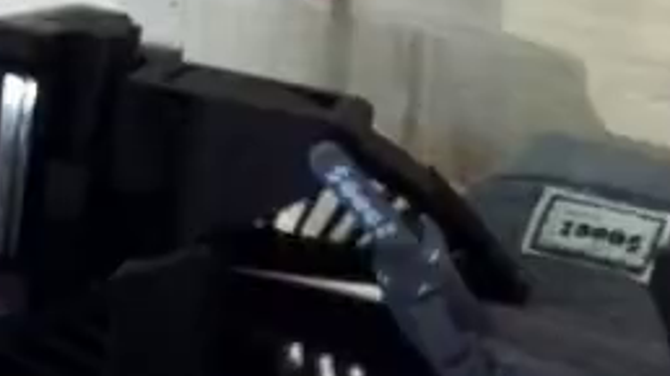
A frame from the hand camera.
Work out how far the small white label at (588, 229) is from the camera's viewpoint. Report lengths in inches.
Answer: The depth is 9.5 in.
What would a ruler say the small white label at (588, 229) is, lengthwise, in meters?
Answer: 0.033 m or so.
